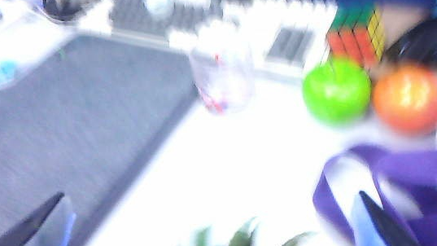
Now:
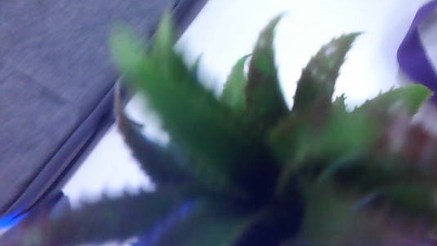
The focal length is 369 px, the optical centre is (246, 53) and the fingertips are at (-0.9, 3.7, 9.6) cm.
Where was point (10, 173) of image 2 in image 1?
out of view
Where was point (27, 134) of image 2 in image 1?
out of view
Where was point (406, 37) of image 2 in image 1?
[318, 184]
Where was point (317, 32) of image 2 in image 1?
[250, 175]
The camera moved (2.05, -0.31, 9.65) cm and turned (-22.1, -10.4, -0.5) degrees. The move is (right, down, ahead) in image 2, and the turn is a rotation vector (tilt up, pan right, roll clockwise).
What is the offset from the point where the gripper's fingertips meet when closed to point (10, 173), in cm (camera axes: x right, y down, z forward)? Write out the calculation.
Same point in image 1: out of view, so can't triangulate
Depth ~ 28.5 cm
Right of the camera = (x - centre x) * depth / focal length = (10 - 246) * 28.5 / 369 = -18.2 cm
Down from the camera = (y - centre y) * depth / focal length = (173 - 53) * 28.5 / 369 = 9.3 cm
From the fingertips = (right, down, depth) - fingertips = (-18.2, 9.3, 28.5) - (-0.9, 3.7, 9.6) = (-17.3, 5.6, 18.9) cm
If I closed now, would that point be between the fingertips? no
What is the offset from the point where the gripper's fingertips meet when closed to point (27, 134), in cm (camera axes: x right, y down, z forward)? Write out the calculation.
Same point in image 1: out of view, so can't triangulate
Depth ~ 30.2 cm
Right of the camera = (x - centre x) * depth / focal length = (27 - 246) * 30.2 / 369 = -17.9 cm
Down from the camera = (y - centre y) * depth / focal length = (134 - 53) * 30.2 / 369 = 6.6 cm
From the fingertips = (right, down, depth) - fingertips = (-17.9, 6.6, 30.2) - (-0.9, 3.7, 9.6) = (-17.0, 2.9, 20.6) cm
If I closed now, would that point be between the fingertips? no
